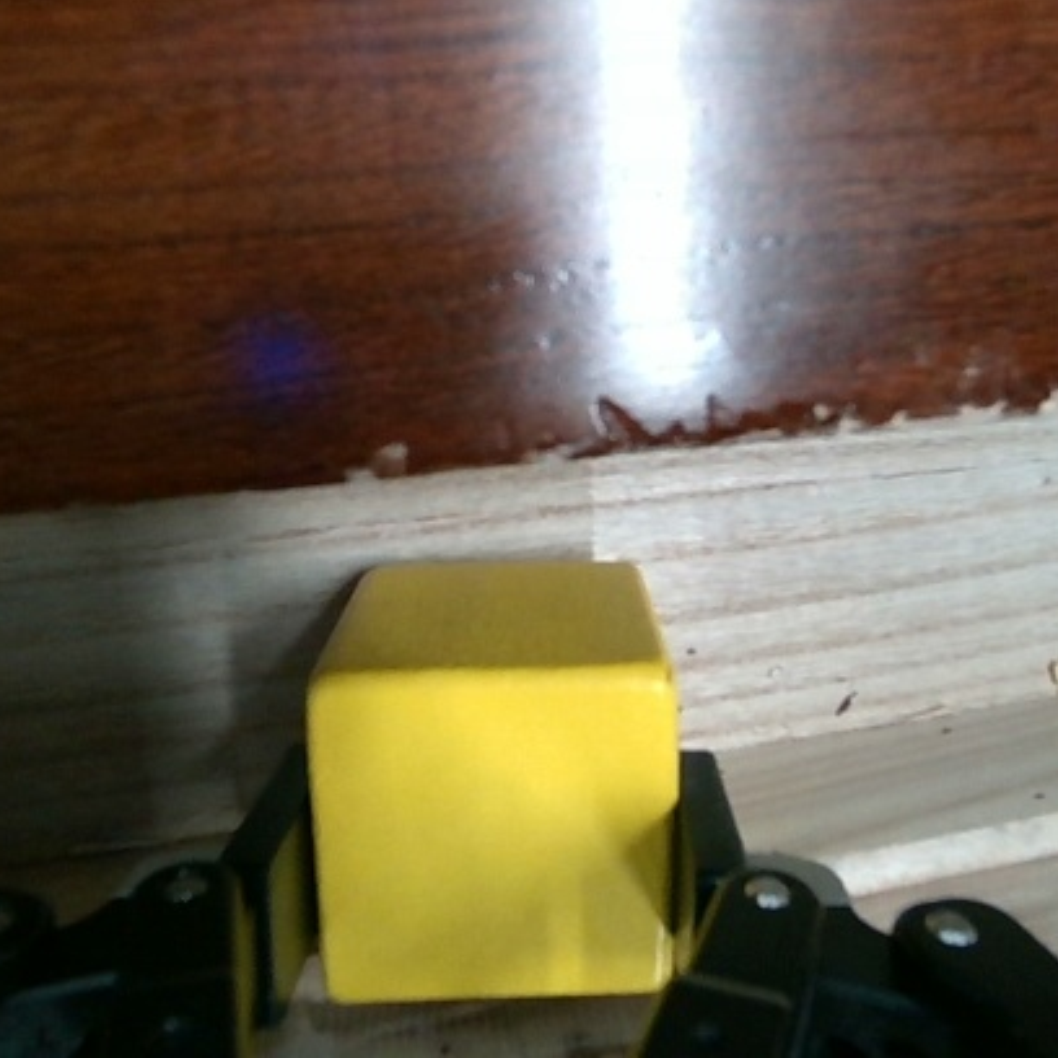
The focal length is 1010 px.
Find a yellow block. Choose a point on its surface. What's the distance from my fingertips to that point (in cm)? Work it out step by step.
Where the fingertips would meet: pixel (508, 805), depth ~ 16.4 cm
Yellow block: pixel (491, 701), depth ~ 13.1 cm
Ahead = object depth - fingertip depth = 13.1 - 16.4 = -3.3 cm
Right of the fingertips ~ 0.0 cm
Down from the fingertips ~ -2.6 cm
Straight-line distance = sqrt(ahead**2 + right**2 + down**2) = sqrt((-3.3)**2 + 0.0**2 + (-2.6)**2) = 4.2 cm
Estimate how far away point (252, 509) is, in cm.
17.5
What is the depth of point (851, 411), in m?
0.100
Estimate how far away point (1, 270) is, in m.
0.083
